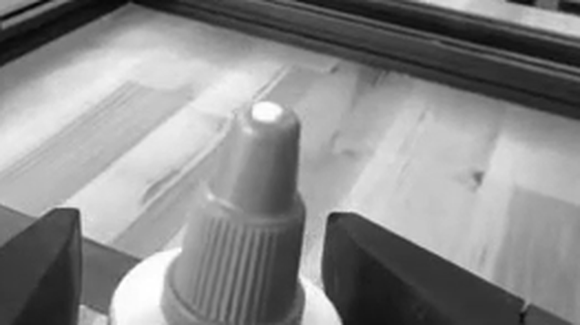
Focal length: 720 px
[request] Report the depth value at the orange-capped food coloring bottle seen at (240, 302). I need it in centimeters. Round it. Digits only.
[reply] 8
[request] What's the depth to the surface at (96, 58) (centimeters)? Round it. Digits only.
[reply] 37
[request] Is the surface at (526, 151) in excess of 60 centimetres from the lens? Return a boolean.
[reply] False
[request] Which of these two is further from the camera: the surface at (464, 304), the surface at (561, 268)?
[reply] surface at (561, 268)
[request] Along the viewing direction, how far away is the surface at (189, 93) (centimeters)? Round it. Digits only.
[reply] 36
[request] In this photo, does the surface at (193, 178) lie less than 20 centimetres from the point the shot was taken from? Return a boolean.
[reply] False
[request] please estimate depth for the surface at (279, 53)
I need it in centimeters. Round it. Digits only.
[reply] 42
